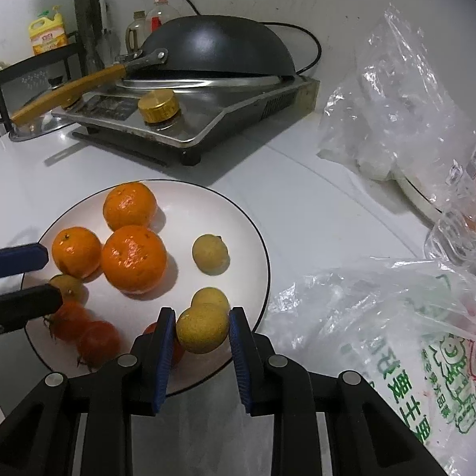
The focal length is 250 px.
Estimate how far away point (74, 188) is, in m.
0.267
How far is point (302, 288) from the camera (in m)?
0.163
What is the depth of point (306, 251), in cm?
20.0
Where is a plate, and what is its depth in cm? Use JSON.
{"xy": [190, 212], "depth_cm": 20.7}
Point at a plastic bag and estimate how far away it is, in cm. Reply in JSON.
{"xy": [389, 116], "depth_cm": 16.4}
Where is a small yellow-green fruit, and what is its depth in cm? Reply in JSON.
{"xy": [203, 324], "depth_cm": 10.8}
